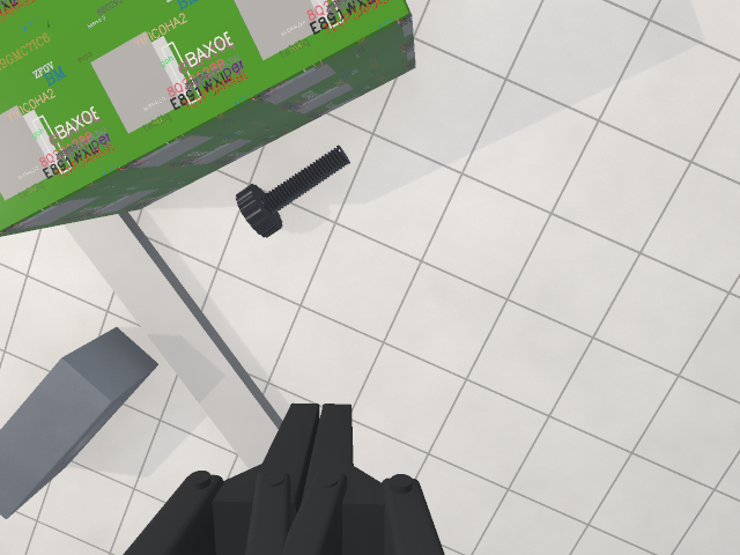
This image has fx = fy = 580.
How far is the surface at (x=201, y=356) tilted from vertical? 90 deg
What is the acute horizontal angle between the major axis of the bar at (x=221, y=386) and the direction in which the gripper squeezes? 55 deg
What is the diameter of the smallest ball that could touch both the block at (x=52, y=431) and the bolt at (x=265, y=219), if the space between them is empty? 111 millimetres
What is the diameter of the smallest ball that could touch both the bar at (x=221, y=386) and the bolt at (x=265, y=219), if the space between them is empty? 64 millimetres
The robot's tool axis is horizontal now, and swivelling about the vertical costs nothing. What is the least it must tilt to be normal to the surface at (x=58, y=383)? 90 deg
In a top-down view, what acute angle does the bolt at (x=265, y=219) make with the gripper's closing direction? 33 deg
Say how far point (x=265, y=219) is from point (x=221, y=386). 109 millimetres
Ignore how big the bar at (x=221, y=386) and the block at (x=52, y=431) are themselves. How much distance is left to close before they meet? 13 millimetres
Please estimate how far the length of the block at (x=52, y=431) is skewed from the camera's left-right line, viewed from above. 47 deg
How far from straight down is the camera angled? 13 deg
